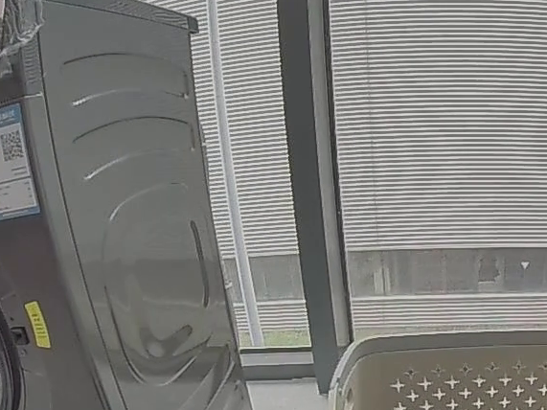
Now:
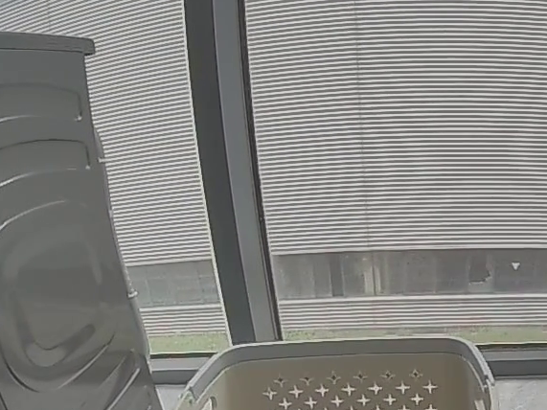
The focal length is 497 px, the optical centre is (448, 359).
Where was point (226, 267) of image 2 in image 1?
[310, 261]
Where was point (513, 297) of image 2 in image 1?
out of view
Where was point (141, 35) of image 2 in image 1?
[217, 22]
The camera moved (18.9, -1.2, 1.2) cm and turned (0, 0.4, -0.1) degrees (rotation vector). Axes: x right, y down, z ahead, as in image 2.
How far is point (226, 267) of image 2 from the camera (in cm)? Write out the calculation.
Same point in image 1: (310, 261)
Lens distortion: too large to triangulate
Depth: about 107.5 cm
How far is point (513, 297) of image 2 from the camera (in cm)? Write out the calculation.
Same point in image 1: out of view, so can't triangulate
Depth: about 131.7 cm
